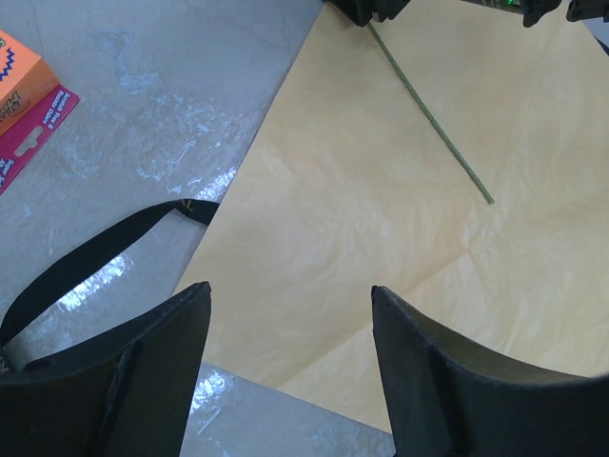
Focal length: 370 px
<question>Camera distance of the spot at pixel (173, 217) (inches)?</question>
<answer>12.2 in</answer>
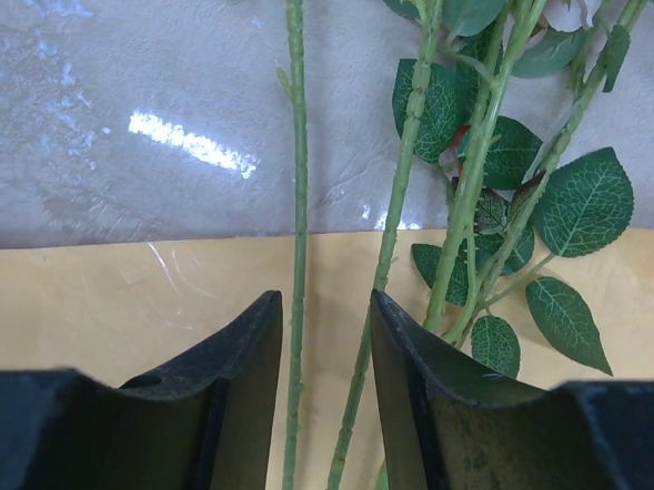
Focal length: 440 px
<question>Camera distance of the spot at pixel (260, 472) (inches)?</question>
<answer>3.9 in</answer>
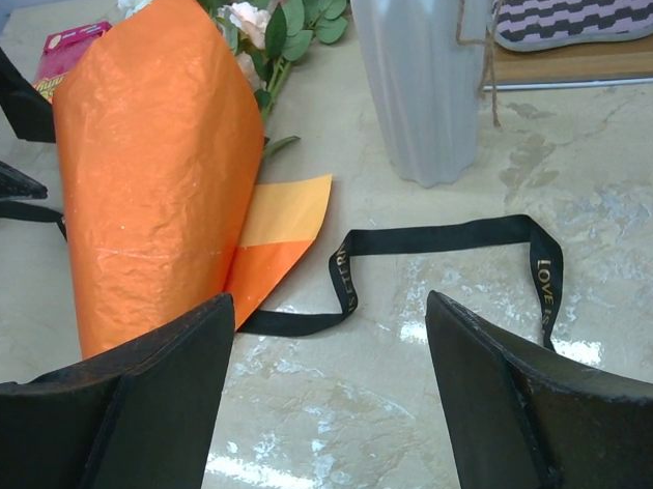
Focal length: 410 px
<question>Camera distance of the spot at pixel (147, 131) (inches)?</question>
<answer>13.4 in</answer>
